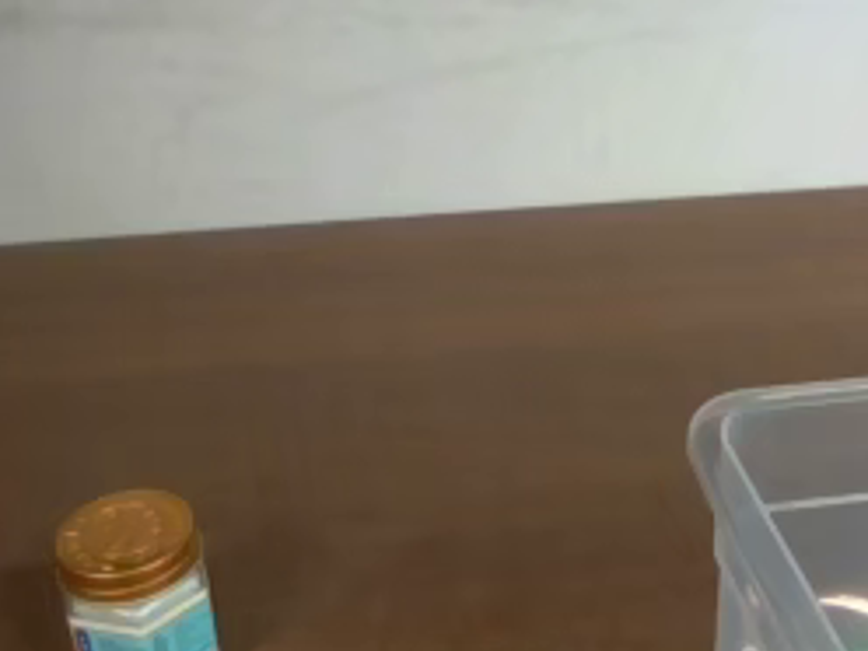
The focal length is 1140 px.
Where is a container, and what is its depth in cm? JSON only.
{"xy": [127, 544], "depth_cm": 30.8}
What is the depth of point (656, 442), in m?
0.431
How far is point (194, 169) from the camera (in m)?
0.608
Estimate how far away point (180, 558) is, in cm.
31.0
